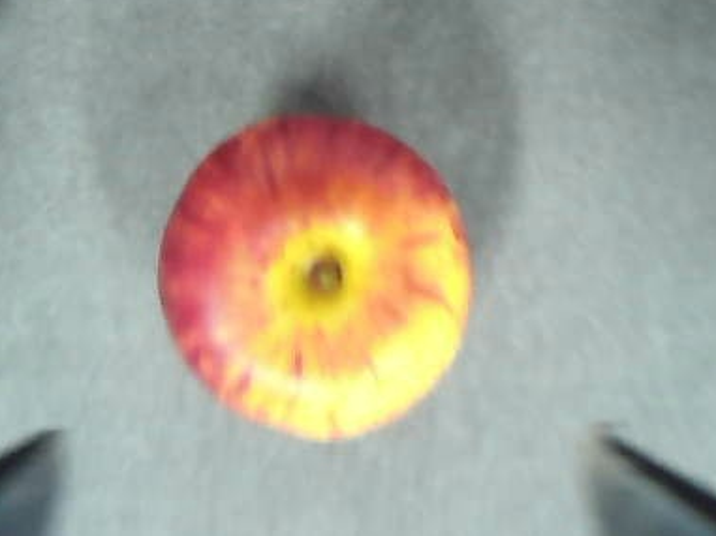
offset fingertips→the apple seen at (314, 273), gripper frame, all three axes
left: 0.4cm, up: 0.9cm and forward: 5.7cm

